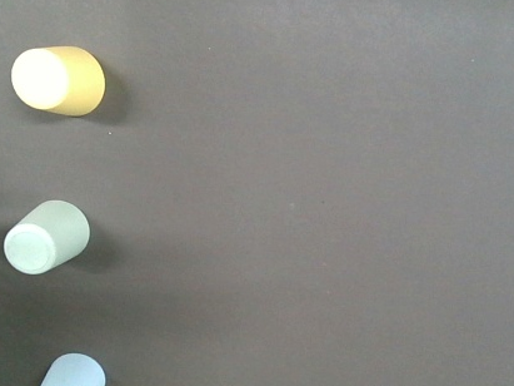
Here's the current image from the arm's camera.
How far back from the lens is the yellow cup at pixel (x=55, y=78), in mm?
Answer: I'd estimate 465 mm.
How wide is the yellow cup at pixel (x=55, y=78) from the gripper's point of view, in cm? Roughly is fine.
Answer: About 6 cm.
